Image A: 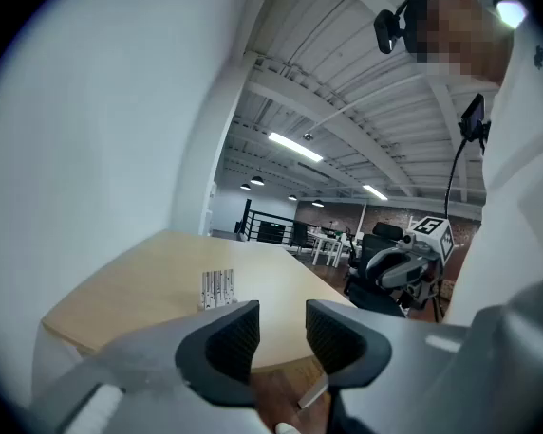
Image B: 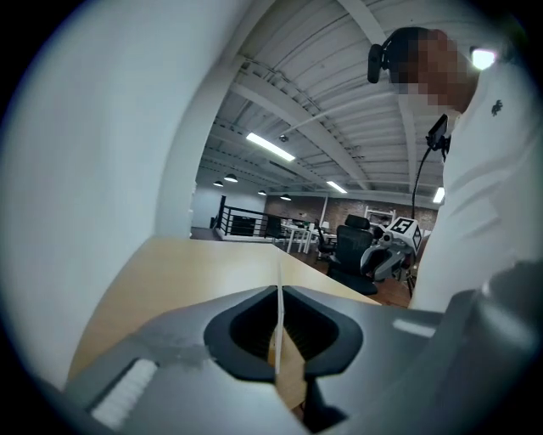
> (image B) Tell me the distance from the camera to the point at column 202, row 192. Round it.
4.8 m
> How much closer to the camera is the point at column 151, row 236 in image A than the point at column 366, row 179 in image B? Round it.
2.8 m
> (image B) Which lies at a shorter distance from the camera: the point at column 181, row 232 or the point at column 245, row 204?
The point at column 181, row 232
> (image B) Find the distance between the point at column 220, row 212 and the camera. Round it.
4.4 m
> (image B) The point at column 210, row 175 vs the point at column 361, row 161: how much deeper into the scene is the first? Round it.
1.9 m
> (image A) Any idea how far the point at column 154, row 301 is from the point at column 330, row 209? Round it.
5.4 m
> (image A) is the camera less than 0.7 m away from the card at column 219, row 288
Yes
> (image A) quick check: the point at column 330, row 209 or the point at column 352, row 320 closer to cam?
The point at column 352, row 320
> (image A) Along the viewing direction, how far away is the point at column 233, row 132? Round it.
3.4 m
